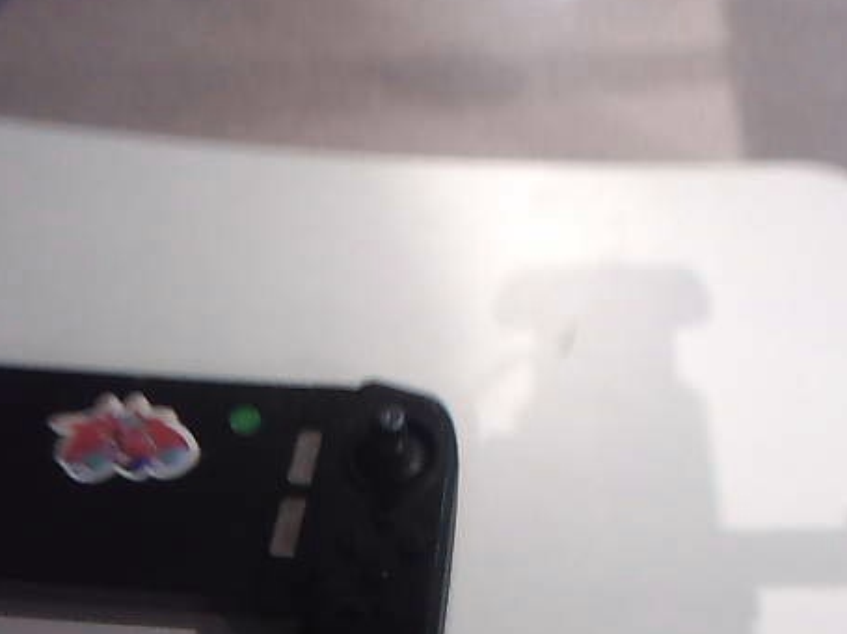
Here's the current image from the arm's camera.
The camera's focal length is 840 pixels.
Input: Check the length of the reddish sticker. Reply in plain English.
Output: around 4.4 centimetres
